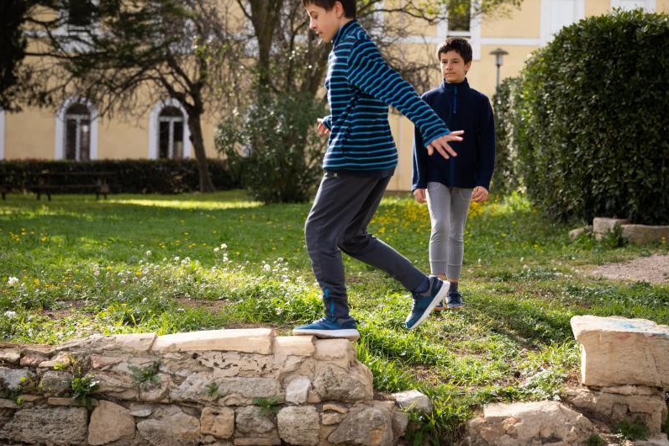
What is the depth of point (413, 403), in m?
4.047
